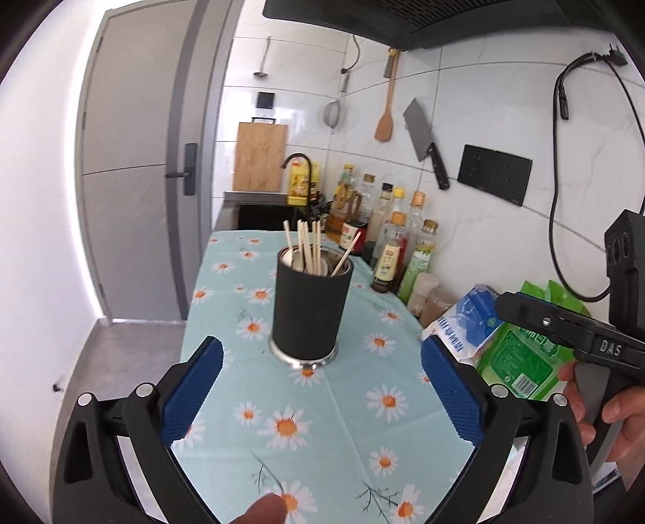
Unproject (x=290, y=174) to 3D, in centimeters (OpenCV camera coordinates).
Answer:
(-17.6, -49.7, 123.1)

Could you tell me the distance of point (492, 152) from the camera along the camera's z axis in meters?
0.36

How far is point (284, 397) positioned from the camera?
31.6 centimetres

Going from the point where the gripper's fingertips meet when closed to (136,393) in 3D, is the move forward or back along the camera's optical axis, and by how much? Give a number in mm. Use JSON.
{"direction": "back", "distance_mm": 71}

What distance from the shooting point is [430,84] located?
1.609 ft

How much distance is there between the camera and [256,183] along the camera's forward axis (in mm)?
1208

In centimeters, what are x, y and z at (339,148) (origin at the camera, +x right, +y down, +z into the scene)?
(7.4, -58.7, 110.8)

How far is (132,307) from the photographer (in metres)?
1.34

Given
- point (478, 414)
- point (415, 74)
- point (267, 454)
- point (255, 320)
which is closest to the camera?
point (478, 414)

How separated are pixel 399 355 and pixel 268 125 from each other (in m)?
1.17

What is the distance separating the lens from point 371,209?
0.72 m

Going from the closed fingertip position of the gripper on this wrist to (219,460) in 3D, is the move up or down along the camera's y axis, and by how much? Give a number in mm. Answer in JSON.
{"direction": "down", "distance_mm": 189}

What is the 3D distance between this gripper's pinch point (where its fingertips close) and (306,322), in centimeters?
21.0

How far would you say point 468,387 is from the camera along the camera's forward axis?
0.07 m

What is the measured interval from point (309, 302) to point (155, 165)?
1269 millimetres

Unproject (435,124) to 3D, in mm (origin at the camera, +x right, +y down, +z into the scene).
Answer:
(281, -367, 507)

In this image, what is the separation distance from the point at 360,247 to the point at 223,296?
0.45 m

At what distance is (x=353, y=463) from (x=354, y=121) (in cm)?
113.1

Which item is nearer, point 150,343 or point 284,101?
point 284,101

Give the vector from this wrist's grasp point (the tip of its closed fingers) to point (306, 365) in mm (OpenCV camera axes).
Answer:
(-28, 116, 241)

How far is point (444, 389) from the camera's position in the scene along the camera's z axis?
8.5 cm

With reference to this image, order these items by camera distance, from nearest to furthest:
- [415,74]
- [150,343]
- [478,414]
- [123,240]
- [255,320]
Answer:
1. [478,414]
2. [255,320]
3. [415,74]
4. [123,240]
5. [150,343]

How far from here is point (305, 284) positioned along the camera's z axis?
0.31 meters

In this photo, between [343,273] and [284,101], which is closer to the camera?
[343,273]

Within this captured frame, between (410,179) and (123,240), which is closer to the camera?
(410,179)

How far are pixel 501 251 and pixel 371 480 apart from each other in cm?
42.8

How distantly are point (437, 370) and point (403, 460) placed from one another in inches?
10.05
